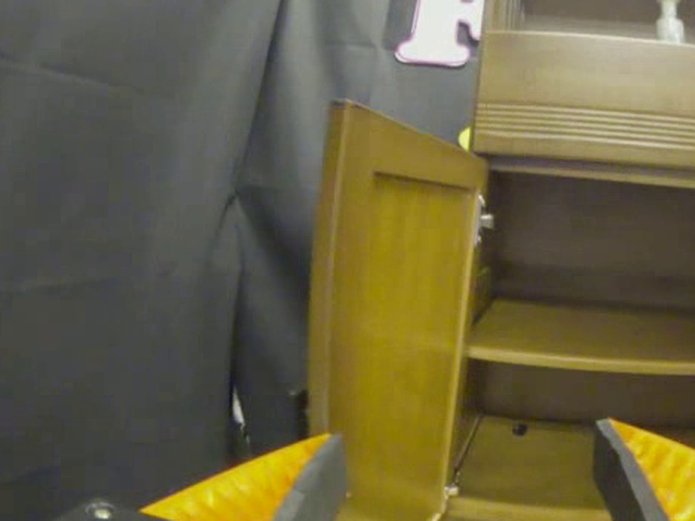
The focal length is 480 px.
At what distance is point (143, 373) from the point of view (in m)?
0.90

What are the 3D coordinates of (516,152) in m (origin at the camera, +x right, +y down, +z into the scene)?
(0.178, -0.131, 0.469)

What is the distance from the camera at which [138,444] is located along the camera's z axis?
2.879 feet

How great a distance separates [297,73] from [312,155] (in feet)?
0.81

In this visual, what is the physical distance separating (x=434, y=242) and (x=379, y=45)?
0.93 meters

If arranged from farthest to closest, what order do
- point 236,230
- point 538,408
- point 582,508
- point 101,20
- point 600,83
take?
point 236,230 → point 538,408 → point 101,20 → point 582,508 → point 600,83

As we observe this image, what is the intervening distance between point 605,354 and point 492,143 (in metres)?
0.31

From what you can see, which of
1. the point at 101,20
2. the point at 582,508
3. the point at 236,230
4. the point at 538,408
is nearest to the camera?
the point at 582,508

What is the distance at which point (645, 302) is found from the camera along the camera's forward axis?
77.0cm

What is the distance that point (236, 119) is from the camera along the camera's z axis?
1.07 m

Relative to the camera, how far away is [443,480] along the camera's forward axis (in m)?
0.57

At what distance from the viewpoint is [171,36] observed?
878 millimetres

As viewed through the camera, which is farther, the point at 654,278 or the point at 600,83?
the point at 654,278

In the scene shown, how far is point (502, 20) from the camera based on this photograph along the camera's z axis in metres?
0.51

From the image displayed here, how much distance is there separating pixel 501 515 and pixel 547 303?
0.44m

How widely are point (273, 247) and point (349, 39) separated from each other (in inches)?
24.72

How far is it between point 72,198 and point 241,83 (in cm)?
53.0

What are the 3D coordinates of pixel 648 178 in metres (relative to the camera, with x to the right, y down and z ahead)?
(0.314, -0.093, 0.419)

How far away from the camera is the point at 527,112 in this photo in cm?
45.9

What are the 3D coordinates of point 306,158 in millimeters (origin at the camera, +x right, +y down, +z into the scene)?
(-103, -272, 1109)

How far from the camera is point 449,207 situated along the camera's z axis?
1.327ft

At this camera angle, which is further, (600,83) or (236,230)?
(236,230)

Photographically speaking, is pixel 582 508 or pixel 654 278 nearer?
pixel 582 508
